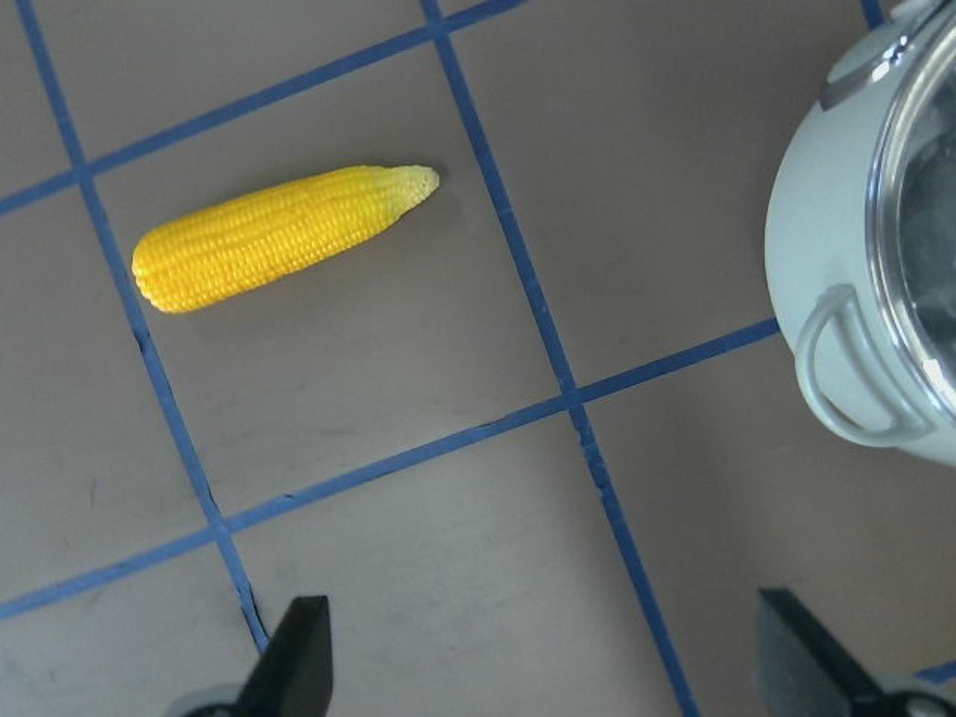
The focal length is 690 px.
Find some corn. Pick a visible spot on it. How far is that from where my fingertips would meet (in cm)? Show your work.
Where the fingertips would meet: pixel (535, 608), depth ≈ 16.0 cm
Corn: pixel (278, 239), depth ≈ 38.7 cm
Ahead = object depth − fingertip depth = 38.7 − 16.0 = 22.7 cm
Right of the fingertips ≈ -12.7 cm
Down from the fingertips ≈ -12.4 cm
Distance = √(ahead² + right² + down²) = √(22.7² + (-12.7)² + (-12.4)²) = 28.8 cm
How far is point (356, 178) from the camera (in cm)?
39.0
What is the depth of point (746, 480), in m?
0.421
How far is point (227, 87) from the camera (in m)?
0.426
